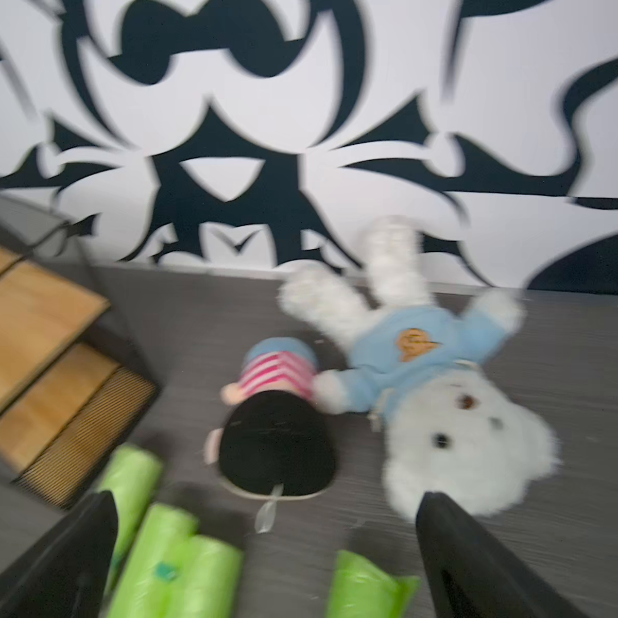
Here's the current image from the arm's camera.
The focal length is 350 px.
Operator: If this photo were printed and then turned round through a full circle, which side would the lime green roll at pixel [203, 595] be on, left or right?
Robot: Left.
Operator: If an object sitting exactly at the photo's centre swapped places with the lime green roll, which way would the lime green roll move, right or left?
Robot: Right.
